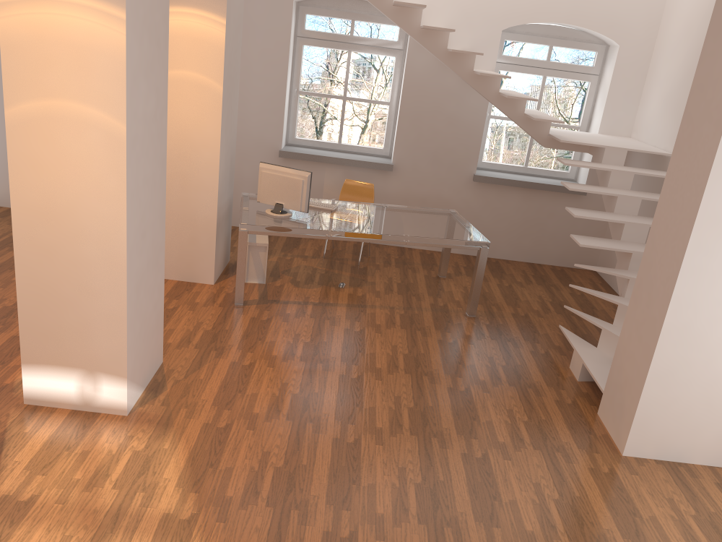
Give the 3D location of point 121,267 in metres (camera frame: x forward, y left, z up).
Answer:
(3.59, 1.34, 0.02)

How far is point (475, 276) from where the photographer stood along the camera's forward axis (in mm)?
5898

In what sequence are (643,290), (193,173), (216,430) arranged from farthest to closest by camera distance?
(193,173), (643,290), (216,430)

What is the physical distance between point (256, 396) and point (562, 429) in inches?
82.2

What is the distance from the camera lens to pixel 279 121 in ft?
24.2

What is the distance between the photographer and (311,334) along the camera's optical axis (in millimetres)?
5270

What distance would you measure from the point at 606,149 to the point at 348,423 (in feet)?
13.0

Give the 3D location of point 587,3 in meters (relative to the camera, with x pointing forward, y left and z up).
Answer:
(6.88, -2.43, 2.87)

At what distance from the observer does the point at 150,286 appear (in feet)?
13.3

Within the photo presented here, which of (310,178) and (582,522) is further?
(310,178)

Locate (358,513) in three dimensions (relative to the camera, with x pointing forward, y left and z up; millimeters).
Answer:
(3360, 13, -1271)

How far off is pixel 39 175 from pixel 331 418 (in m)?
2.24

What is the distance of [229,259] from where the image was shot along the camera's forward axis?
22.0ft

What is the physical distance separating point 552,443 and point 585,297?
3.10m

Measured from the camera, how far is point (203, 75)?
17.6ft

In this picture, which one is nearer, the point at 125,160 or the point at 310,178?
the point at 125,160

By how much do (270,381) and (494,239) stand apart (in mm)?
4172

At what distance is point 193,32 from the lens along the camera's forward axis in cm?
526

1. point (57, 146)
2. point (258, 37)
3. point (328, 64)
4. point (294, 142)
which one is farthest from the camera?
point (328, 64)

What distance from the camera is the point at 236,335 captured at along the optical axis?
5.09 m

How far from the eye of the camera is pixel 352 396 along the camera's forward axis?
445 centimetres

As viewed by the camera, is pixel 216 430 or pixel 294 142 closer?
pixel 216 430

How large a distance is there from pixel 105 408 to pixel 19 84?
6.27ft
